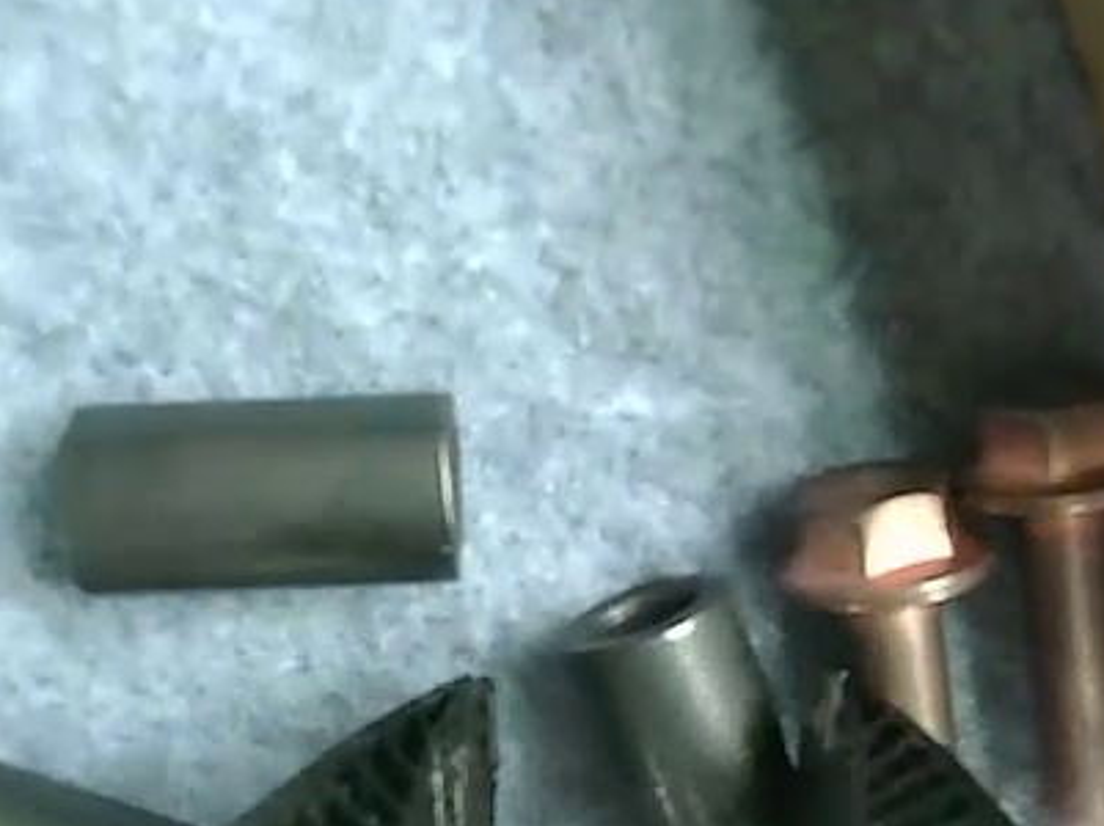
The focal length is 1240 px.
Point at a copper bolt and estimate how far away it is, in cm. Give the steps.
Position in the image: (885, 546)
Edge pixels: (783, 572), (941, 607)
Size in the image = √((941 − 783)² + (607 − 572)²) = 162 px
Actual size ≈ 1.5 cm
Distance = focal length × actual size ÷ size in the image = 1240 × 1.5 ÷ 162 = 11.5 cm
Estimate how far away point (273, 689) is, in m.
0.125
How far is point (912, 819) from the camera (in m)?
0.099
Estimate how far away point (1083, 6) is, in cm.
11.4
